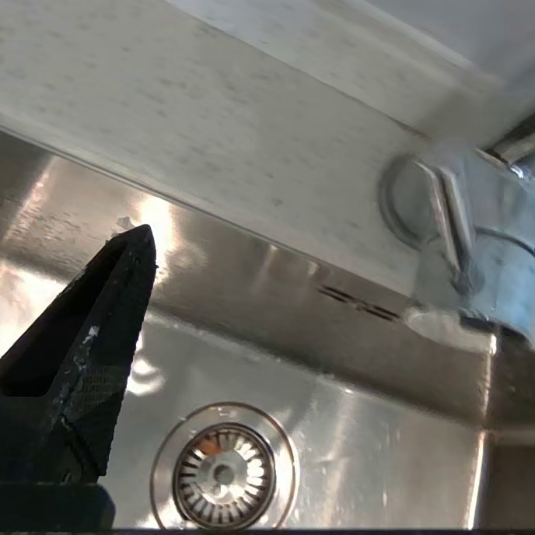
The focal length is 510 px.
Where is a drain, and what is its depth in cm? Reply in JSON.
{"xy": [223, 470], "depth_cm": 43.1}
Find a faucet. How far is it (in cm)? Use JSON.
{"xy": [462, 194], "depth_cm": 19.9}
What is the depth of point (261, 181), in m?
0.264
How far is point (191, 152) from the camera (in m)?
0.254
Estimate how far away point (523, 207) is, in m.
0.201
